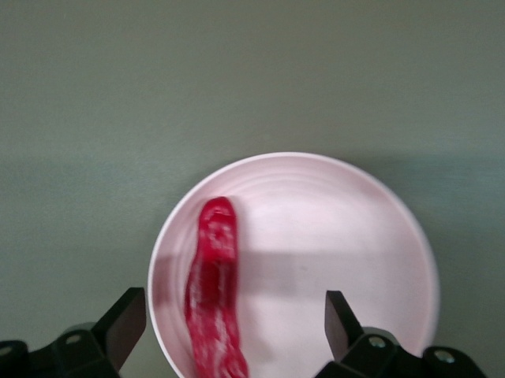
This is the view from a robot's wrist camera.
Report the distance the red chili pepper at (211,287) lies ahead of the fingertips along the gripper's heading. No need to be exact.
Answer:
4 cm
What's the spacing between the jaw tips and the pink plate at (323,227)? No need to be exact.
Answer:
10 cm
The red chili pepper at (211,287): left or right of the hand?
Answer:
left
